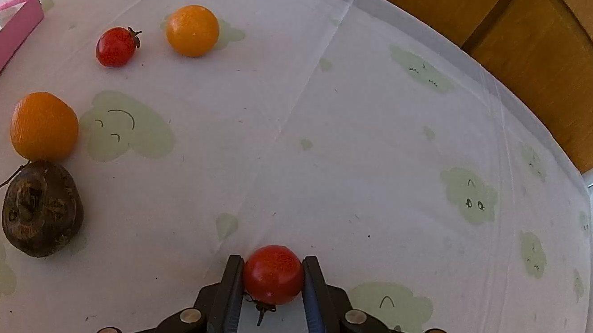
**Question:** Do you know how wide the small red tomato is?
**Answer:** 2.6 cm

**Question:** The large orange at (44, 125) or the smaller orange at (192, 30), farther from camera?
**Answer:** The smaller orange

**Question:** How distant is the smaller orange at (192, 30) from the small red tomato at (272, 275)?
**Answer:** 14.6 cm

